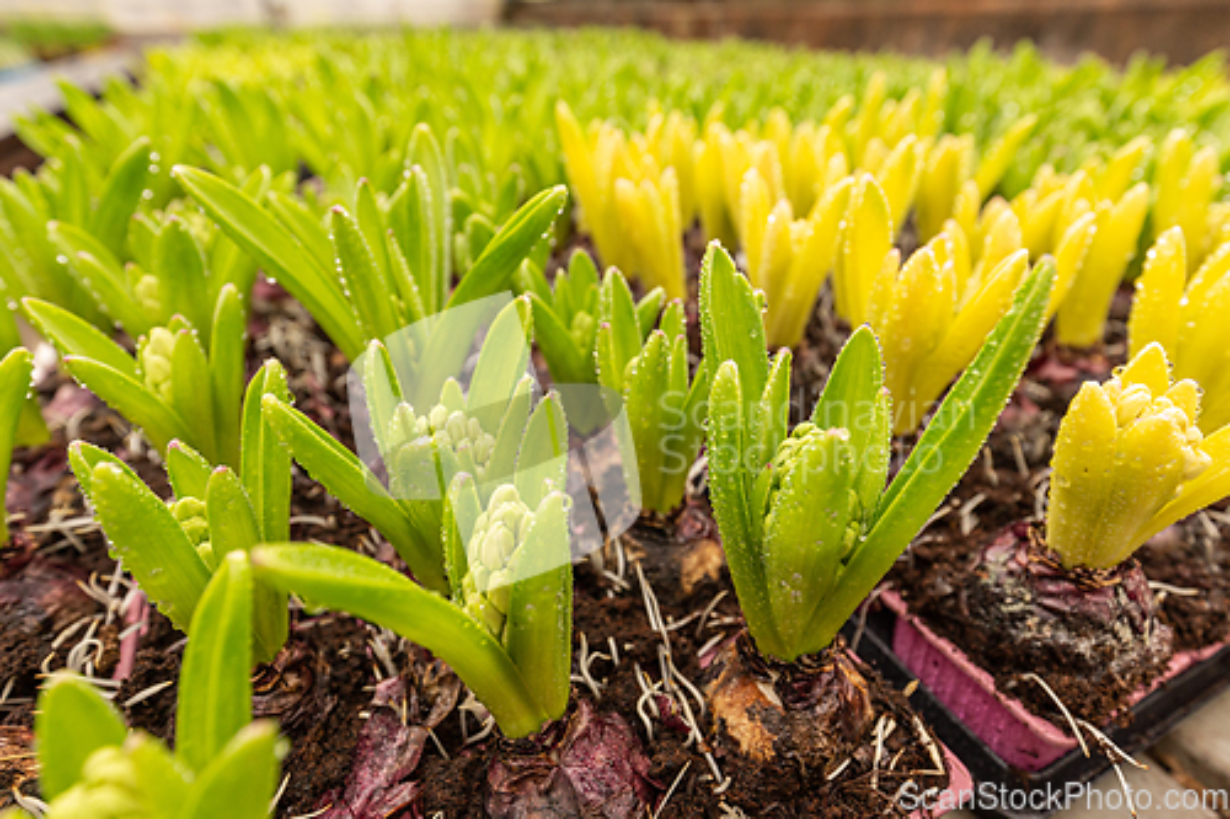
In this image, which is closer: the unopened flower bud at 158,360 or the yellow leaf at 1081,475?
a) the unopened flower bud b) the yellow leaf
b
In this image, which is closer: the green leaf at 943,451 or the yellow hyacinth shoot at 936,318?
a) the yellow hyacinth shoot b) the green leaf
b
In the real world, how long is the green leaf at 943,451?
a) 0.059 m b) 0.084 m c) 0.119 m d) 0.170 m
c
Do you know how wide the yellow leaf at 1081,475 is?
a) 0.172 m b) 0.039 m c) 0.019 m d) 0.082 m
c
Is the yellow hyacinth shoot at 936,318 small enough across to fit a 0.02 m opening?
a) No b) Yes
a
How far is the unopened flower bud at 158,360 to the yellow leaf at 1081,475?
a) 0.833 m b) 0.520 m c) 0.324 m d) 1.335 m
c
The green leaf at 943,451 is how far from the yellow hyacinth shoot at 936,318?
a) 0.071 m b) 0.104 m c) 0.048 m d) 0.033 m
b
